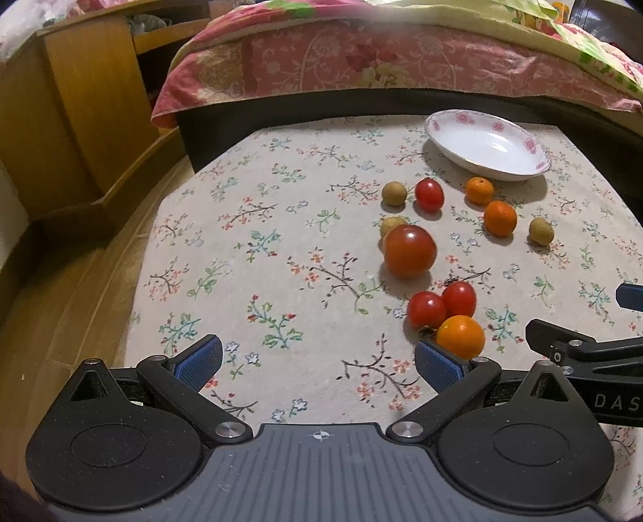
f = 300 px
Q: What's the range from the camera to the surface at [351, 408]? Use m.
A: 0.178
Q: How far off is the surface at [449, 201] from the surface at [553, 282]? Use m.
A: 0.141
Q: In this photo, does the surface at [267, 335] lie less than 0.1 m from the point the shot was taken from?
A: No
Q: The surface at [375, 217] from the surface at [121, 301], distance? Use m.
A: 0.599
Q: The surface at [267, 335] and the surface at [511, 286]: distance? Use m.
A: 0.208
Q: Depth ordering question: the surface at [449, 201] in front of the surface at [121, 301] relative to the camera?
A: Yes
Q: Is it the surface at [375, 217] or the surface at [511, 286] that's closer to the camera?
A: surface at [511, 286]
